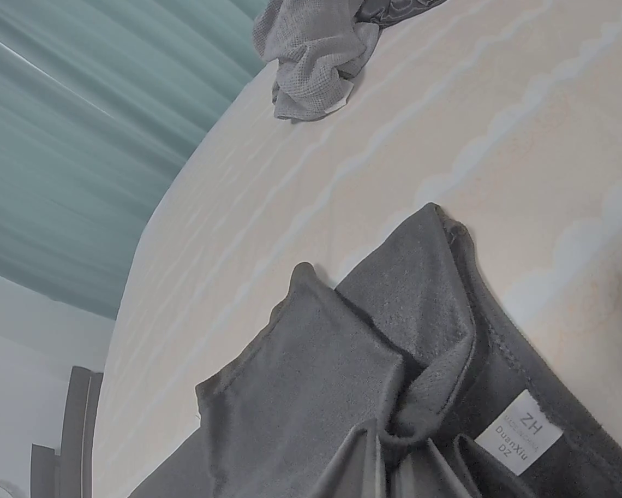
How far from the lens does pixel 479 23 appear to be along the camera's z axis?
0.184 m

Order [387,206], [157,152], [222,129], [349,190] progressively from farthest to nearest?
[157,152] → [222,129] → [349,190] → [387,206]

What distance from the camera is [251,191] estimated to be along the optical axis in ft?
1.121

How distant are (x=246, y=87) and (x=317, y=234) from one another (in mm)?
1056

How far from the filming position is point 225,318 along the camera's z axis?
0.816 feet

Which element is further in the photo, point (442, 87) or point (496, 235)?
point (442, 87)

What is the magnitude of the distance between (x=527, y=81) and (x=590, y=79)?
3.7 cm

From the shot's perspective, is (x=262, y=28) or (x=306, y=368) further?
(x=262, y=28)

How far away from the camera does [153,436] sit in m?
0.295

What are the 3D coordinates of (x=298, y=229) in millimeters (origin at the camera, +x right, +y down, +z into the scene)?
(-10, -15, 220)

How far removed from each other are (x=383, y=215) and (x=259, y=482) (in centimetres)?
16.7

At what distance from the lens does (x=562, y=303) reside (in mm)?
72

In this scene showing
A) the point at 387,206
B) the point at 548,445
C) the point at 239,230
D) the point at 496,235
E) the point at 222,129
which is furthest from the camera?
the point at 222,129

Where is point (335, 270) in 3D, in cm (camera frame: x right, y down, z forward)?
(1.4, 1.2, 16.7)

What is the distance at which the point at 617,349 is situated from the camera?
52mm

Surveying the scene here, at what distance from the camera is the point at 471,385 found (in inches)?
3.13

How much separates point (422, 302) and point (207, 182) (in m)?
0.568

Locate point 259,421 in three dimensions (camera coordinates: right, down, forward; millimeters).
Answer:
(-34, 98, 149)

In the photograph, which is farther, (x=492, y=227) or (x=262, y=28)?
(x=262, y=28)

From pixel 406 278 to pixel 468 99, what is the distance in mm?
128

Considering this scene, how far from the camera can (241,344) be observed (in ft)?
0.692

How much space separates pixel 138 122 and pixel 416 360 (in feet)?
5.866

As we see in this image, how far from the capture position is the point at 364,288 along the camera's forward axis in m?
0.132
